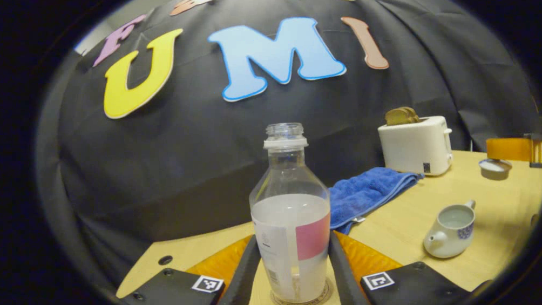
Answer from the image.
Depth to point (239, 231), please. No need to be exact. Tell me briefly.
From the viewpoint of this photo, point (239, 231) is 421 millimeters away.

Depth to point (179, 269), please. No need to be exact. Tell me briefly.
From the viewpoint of this photo, point (179, 269) is 284 millimeters away.

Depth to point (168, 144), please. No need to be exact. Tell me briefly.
From the viewpoint of this photo, point (168, 144) is 410 millimeters away.

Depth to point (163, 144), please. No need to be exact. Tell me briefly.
From the viewpoint of this photo, point (163, 144) is 408 millimeters away.

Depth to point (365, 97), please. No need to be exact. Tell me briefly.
From the viewpoint of this photo, point (365, 97) is 473 millimeters away.

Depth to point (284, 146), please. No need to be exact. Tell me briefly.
From the viewpoint of this photo, point (284, 146) is 108 millimeters away.

